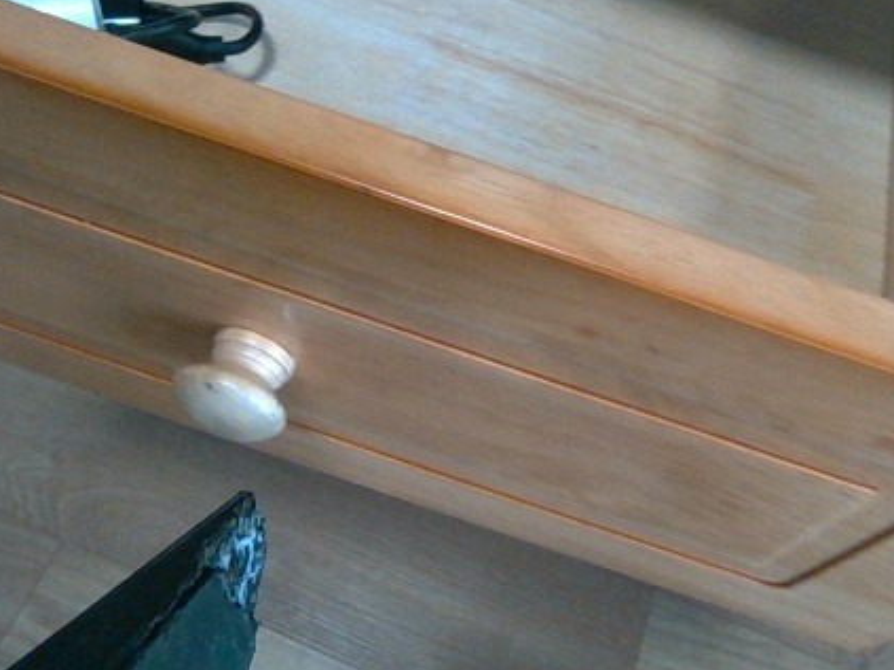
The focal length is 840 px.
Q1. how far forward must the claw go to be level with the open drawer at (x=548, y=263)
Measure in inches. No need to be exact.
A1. 2 in

